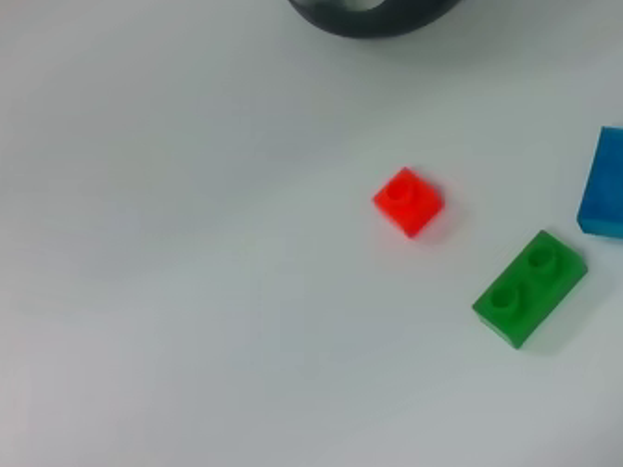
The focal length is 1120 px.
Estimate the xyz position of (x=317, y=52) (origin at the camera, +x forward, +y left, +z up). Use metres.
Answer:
(0.402, -0.002, 0.065)

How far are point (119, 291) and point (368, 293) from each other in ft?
0.308

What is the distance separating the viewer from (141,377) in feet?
1.223

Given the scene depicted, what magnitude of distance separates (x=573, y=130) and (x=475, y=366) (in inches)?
3.16

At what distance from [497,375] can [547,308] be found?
24 millimetres

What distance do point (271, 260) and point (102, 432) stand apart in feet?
0.254

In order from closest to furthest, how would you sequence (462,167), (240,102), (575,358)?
1. (575,358)
2. (462,167)
3. (240,102)

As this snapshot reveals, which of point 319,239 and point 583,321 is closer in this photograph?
point 583,321

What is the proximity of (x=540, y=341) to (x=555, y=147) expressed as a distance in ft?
0.208

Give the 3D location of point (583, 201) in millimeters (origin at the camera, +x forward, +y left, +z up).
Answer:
(319, -78, 9)

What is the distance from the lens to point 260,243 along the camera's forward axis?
37.6 centimetres

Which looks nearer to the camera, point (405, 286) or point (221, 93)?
point (405, 286)

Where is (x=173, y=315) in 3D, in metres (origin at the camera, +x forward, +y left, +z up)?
(0.378, 0.046, -0.027)

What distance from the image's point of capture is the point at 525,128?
35.2 centimetres

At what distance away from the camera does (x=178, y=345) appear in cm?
37.2

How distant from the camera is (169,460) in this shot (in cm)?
35.5

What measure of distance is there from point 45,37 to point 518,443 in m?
0.269

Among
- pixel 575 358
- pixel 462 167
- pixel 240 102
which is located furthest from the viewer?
pixel 240 102

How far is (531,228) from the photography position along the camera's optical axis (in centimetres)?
33.6

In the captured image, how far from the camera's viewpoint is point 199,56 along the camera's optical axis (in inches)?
16.79

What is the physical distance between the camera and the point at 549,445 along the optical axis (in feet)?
1.003

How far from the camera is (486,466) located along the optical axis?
1.019 ft

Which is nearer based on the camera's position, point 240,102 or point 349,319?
point 349,319
